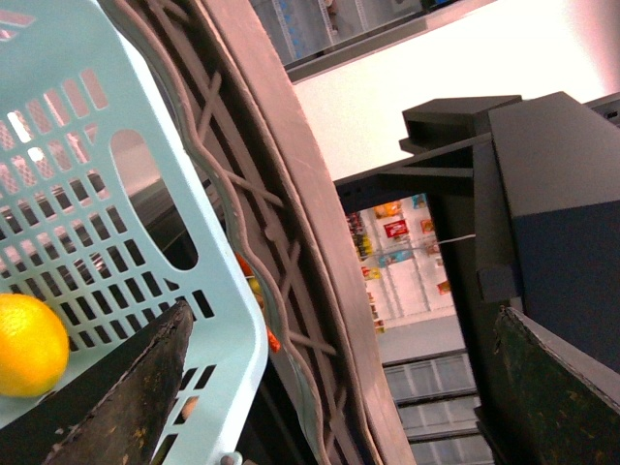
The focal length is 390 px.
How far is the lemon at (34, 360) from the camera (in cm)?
27.6
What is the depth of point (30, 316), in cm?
26.8
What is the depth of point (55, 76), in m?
0.25
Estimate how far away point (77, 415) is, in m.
0.06
